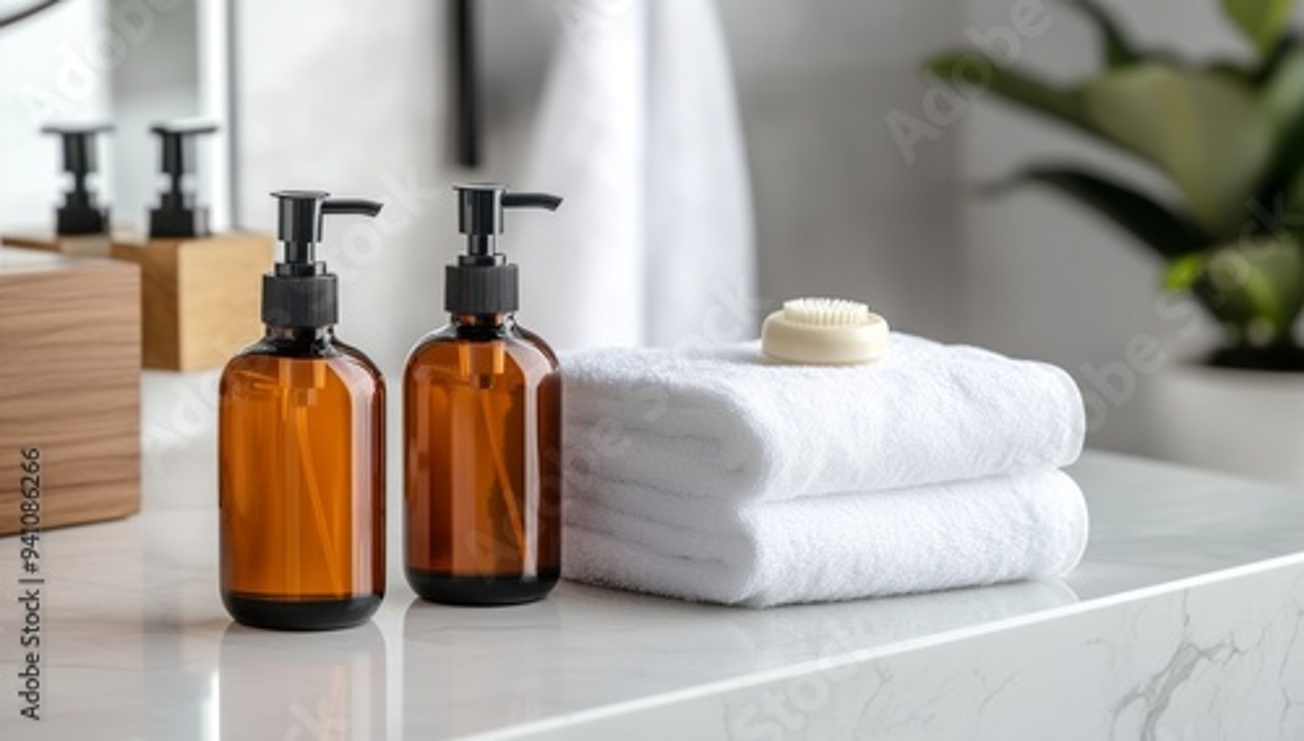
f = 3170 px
The vector from the amber glass bottle at column 303, row 447 to the white folded towel at column 825, row 538 has a length of 0.8 ft.
The distance from the camera to the stack of white towel at column 820, row 473 is 4.9 ft.
The direct distance between the pump nozzle at column 301, row 262 and the stack of white towel at column 820, row 473 works out to 0.9 ft.
The estimated distance from the second amber bottle at column 483, row 431 to the surface at column 45, row 353 is 1.0 ft.
Seen from the camera, the second amber bottle at column 483, row 431 lies at a depth of 4.9 ft.
The amber glass bottle at column 303, row 447 has a depth from the camera of 4.8 ft.
